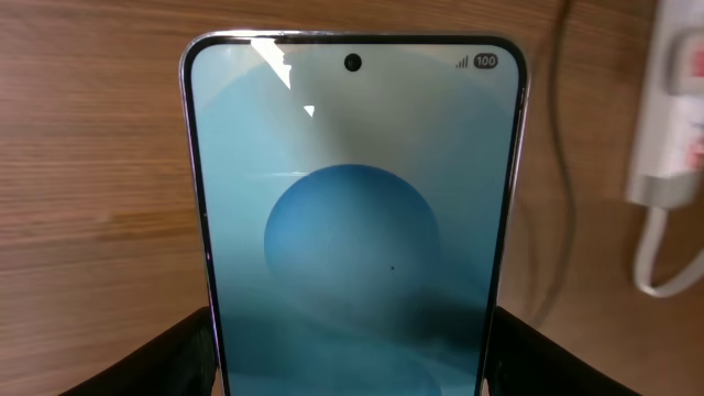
(1) how far is it the surface at column 541, row 146 to the surface at column 326, row 111
a: 14.3 cm b: 8.1 cm c: 25.2 cm
Solution: c: 25.2 cm
(2) Give me the range from the camera to the surface at column 405, row 278.
a: 27.1 cm b: 15.2 cm c: 8.5 cm
Solution: c: 8.5 cm
(3) Figure out the depth difference between the surface at column 131, row 56 and the closer surface at column 326, row 111
a: 4.7 cm b: 2.3 cm c: 9.2 cm d: 18.3 cm
Solution: c: 9.2 cm
(4) Which is farther from the spot the photo was taken from, the surface at column 542, row 55 or the surface at column 18, row 55?
a: the surface at column 18, row 55 b: the surface at column 542, row 55
Solution: b: the surface at column 542, row 55
(5) nearer the camera? the surface at column 444, row 319 or the surface at column 541, row 146
a: the surface at column 541, row 146 b: the surface at column 444, row 319
Solution: b: the surface at column 444, row 319
(6) Estimate the distance that separates the surface at column 18, row 55 and the surface at column 405, row 278.
a: 35.6 cm b: 19.1 cm c: 5.5 cm d: 10.3 cm
Solution: b: 19.1 cm
